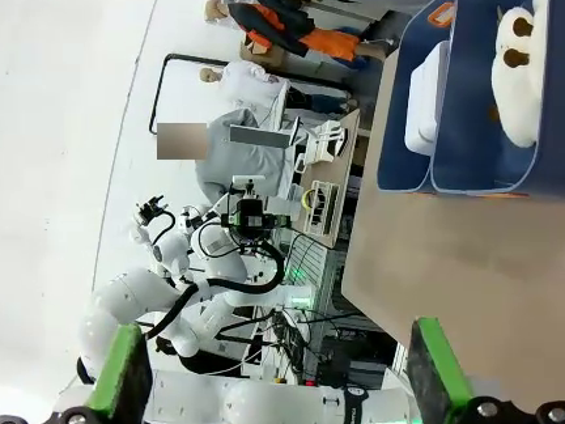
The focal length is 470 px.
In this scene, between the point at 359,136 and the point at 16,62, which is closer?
the point at 359,136

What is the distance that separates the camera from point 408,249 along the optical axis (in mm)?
784

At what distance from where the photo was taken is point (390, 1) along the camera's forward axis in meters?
2.80

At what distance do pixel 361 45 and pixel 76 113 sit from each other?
2.91m

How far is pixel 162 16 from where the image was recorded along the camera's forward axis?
4.73 m

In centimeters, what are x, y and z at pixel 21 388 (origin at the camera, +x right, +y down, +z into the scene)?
(-279.5, 187.0, 426.4)

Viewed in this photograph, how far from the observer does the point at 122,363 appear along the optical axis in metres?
0.12

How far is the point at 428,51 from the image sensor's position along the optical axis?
0.71 m

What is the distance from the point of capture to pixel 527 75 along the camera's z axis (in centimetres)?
40.4

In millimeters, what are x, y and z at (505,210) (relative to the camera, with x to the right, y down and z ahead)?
(264, -1, 517)

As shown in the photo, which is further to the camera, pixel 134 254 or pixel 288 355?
pixel 134 254

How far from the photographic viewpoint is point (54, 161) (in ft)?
14.53

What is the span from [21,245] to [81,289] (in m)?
0.78

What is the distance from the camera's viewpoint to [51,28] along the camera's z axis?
4373 millimetres

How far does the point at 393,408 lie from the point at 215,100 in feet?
14.37

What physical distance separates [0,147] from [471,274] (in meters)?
4.91

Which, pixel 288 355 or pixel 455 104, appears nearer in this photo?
pixel 455 104

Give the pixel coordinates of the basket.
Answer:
[400, 144]
